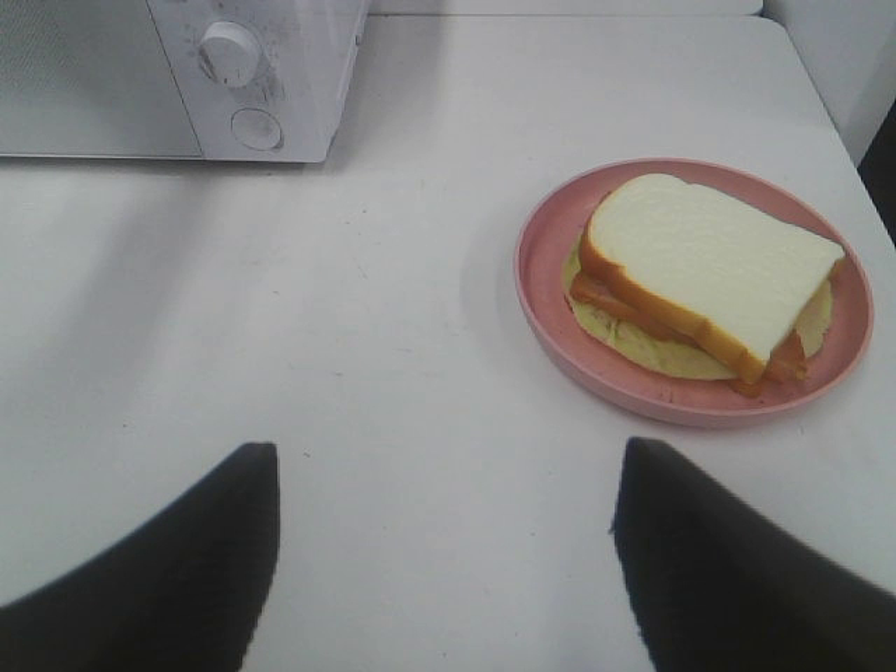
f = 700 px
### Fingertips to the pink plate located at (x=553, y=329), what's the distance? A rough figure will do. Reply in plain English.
0.31 m.

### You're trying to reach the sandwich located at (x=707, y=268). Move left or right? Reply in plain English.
Should be right.

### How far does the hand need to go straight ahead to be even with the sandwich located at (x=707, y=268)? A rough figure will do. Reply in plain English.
I'd say 0.27 m.

